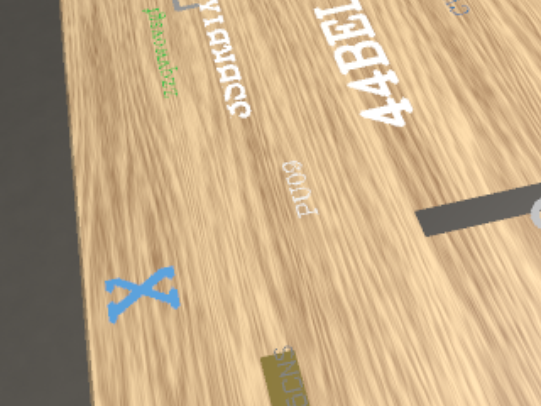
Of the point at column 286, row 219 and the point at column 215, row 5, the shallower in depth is the point at column 286, row 219.
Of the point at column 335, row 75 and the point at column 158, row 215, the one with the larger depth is the point at column 335, row 75.
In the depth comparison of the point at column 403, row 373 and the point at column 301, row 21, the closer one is the point at column 403, row 373.
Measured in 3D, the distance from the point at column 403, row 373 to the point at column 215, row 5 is 0.24 m.
